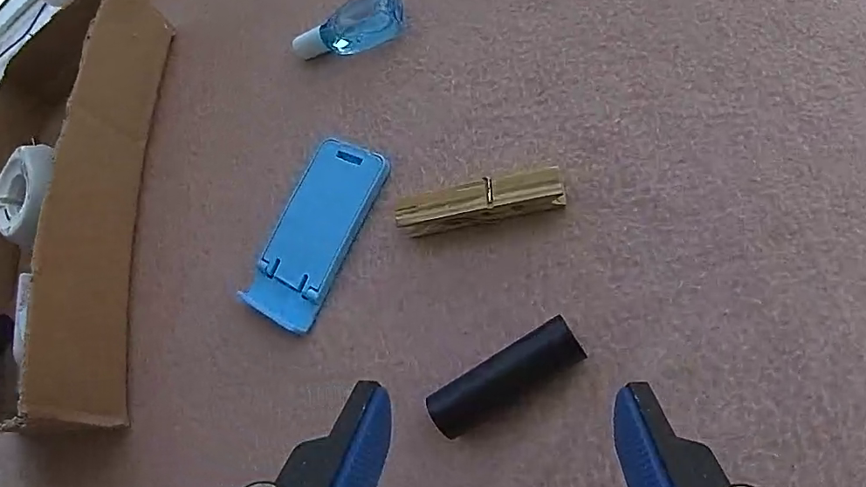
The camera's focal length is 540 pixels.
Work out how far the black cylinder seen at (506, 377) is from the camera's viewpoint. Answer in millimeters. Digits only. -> 161
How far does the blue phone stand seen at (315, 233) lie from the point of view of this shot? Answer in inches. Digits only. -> 8.0
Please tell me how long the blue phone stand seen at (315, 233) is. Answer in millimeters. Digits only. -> 78
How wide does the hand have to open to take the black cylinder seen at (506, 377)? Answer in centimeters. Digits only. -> 1.6
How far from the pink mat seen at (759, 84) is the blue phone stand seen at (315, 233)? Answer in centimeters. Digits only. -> 18.2
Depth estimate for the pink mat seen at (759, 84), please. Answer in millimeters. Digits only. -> 181
